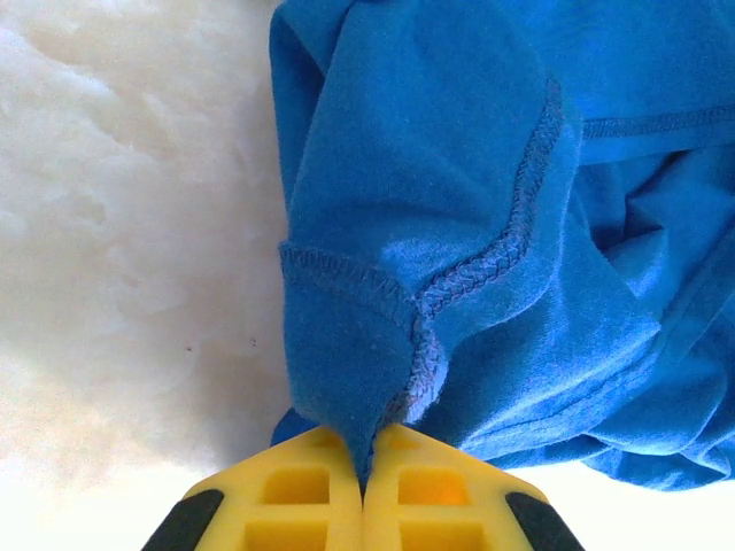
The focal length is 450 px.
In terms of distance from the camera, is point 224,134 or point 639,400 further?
point 639,400

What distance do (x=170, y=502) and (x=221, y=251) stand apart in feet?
0.274

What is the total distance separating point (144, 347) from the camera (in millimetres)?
143

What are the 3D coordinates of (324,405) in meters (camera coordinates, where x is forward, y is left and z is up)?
(0.084, 0.007, -0.023)

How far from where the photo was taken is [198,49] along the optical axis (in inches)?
5.89

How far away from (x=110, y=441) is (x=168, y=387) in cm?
2.3

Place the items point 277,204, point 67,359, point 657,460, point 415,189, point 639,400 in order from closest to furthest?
point 415,189, point 67,359, point 277,204, point 639,400, point 657,460

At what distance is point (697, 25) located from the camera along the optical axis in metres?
0.193

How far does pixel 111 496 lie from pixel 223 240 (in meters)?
0.088

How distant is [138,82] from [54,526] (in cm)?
13.8

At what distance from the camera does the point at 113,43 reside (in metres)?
0.139

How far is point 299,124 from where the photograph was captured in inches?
5.34

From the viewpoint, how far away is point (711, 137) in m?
0.208

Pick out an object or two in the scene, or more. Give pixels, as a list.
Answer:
- stitched hem (345, 287)

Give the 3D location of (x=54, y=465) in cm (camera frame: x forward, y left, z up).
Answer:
(13.3, 9.1, -5.6)

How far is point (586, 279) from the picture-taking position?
0.482 ft

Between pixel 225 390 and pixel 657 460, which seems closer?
pixel 225 390

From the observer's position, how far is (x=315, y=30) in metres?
0.118
